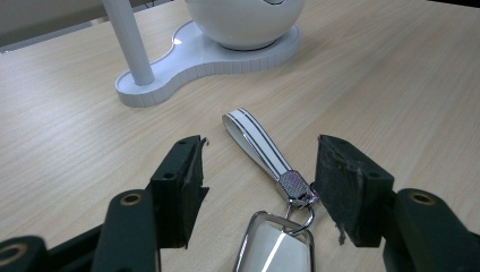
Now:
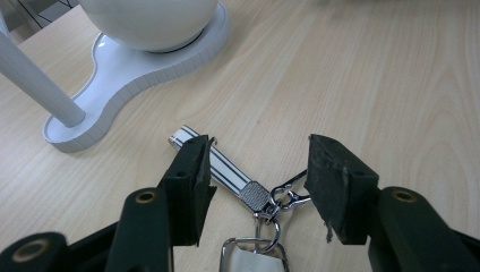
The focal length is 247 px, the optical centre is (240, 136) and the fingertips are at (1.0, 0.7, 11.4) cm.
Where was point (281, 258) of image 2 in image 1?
[309, 243]
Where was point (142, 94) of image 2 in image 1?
[206, 78]
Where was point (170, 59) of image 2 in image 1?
[240, 56]
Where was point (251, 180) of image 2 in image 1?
[292, 169]
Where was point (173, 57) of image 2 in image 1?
[243, 55]
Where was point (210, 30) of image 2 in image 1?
[281, 42]
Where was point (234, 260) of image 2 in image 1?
[260, 232]
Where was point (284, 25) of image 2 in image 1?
[351, 57]
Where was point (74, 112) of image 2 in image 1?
[147, 74]
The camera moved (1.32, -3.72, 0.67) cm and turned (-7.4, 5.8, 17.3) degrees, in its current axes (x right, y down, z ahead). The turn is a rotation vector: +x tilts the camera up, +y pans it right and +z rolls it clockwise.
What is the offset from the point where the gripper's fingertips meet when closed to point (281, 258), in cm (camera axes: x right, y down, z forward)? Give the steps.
In image 1: (309, 243)
Lens distortion: small
Without the rotation = (309, 243) rotated by (7.4, -5.8, -17.3) degrees = (303, 185)
Disparity in y = 185 - 258 = -73 px
Pixels from centre = 185 - 136 = 49 px
Depth = (focal length × move down - pixels from centre × move ahead) / disparity = (247 × (-3.72) - 49 × 0.67) / (-73) = (-918.84 - 32.83) / (-73) = -951.67 / (-73) = 13.0 cm
Right of the camera = (x - centre x) × depth / focal length = (281 - 240) × 13.0 / 247 = 2.2 cm
Down from the camera = (y - centre y) × depth / focal length = (258 - 136) × 13.0 / 247 = 6.4 cm
From the fingertips = (right, down, depth) - fingertips = (2.2, 6.4, 13.0) - (1.0, 0.7, 11.4) = (1.2, 5.7, 1.6) cm
Between the fingers? no
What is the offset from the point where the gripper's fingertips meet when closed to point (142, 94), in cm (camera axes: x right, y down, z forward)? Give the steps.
In image 1: (206, 78)
Lens distortion: small
Without the rotation = (206, 78) rotated by (7.4, -5.8, -17.3) degrees = (157, 59)
Disparity in y = 59 - 94 = -35 px
Pixels from centre = 59 - 136 = -77 px
Depth = (focal length × move down - pixels from centre × move ahead) / disparity = (247 × (-3.72) - (-77) × 0.67) / (-35) = (-918.84 - (-51.59)) / (-35) = -867.25 / (-35) = 24.8 cm
Right of the camera = (x - centre x) × depth / focal length = (142 - 240) × 24.8 / 247 = -9.8 cm
Down from the camera = (y - centre y) × depth / focal length = (94 - 136) × 24.8 / 247 = -4.2 cm
From the fingertips = (right, down, depth) - fingertips = (-9.8, -4.2, 24.8) - (1.0, 0.7, 11.4) = (-10.8, -4.9, 13.4) cm
Between the fingers? no
